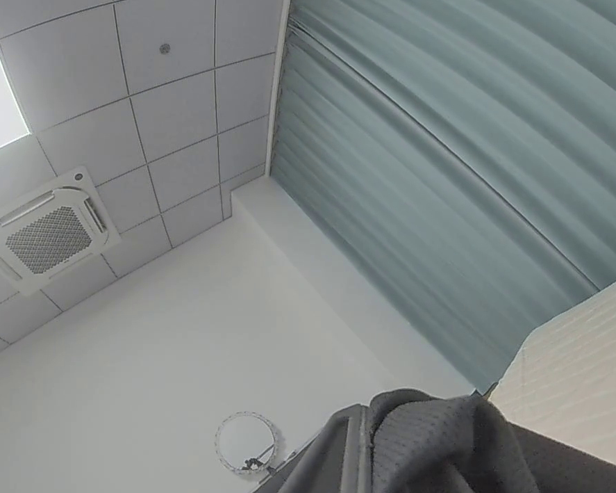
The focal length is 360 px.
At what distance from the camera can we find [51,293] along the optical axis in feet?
9.116

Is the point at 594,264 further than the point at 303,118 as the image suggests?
No

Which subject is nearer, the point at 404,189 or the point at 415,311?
the point at 404,189

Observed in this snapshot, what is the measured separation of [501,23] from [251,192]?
2.733m

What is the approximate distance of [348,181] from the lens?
270.5 cm

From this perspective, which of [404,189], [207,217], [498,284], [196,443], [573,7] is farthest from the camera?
[207,217]

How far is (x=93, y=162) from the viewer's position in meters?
2.215

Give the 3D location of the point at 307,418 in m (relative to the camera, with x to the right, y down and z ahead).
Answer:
(-0.033, 1.443, 2.894)

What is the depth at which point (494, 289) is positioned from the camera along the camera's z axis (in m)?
2.037

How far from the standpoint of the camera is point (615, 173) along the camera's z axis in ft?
3.752

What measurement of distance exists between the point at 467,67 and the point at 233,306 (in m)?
2.729

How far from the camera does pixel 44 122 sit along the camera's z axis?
176.8 cm

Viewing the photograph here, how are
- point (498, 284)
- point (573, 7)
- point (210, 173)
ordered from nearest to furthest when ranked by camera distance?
point (573, 7), point (498, 284), point (210, 173)

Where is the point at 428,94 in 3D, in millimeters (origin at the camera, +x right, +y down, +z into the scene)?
(625, -805, 1738)

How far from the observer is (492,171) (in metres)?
1.652

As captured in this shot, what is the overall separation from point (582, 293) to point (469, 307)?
0.850m

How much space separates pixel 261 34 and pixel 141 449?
327.3cm

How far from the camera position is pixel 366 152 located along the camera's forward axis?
93.17 inches

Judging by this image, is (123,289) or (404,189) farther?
(123,289)

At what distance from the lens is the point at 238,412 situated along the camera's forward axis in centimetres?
286.8

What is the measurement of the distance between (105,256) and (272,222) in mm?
1520

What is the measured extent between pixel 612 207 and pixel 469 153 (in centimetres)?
76.4

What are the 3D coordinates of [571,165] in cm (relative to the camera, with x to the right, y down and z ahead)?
(115.1, -34.7, 129.7)
